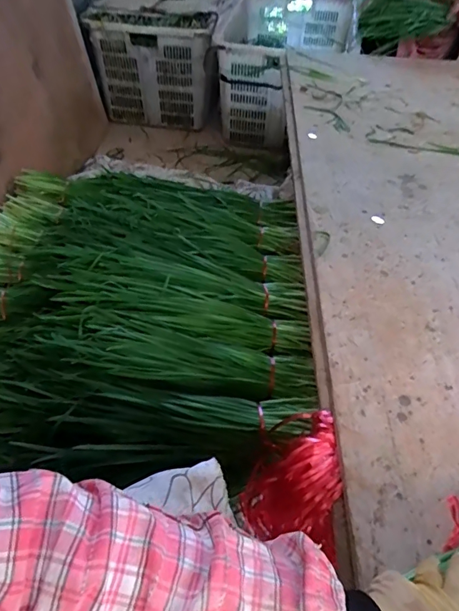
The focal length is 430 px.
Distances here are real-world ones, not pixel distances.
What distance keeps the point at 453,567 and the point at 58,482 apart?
31.0cm

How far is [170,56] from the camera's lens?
56.44 inches

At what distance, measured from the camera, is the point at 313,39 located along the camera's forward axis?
1.76 m

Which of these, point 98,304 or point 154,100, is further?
point 154,100

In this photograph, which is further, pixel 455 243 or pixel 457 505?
pixel 455 243

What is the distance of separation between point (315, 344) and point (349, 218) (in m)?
0.26

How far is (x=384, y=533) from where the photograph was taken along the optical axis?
1.323ft

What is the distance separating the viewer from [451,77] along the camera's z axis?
1125 millimetres

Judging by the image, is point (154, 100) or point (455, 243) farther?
point (154, 100)

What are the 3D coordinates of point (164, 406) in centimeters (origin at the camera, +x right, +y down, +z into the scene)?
(-9.1, 14.2, 60.3)

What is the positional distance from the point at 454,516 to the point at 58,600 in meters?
0.36

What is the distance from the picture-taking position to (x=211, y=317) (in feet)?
2.34

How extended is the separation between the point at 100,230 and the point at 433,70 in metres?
0.97

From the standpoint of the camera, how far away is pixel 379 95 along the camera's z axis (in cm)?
104.7

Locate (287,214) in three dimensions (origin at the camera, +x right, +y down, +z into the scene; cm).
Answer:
(13.8, -21.6, 103.1)

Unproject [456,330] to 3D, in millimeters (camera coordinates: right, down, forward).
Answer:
(300, 33, 575)

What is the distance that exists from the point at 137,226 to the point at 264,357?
14.58 inches

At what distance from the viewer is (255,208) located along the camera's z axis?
1014mm

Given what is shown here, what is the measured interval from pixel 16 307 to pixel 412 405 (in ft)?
2.21

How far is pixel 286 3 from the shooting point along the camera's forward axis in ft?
5.58

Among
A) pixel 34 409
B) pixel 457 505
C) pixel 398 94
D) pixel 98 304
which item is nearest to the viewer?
pixel 457 505

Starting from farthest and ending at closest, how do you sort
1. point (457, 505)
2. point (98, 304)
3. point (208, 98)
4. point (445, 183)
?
1. point (208, 98)
2. point (445, 183)
3. point (98, 304)
4. point (457, 505)

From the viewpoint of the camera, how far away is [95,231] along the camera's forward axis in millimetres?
821
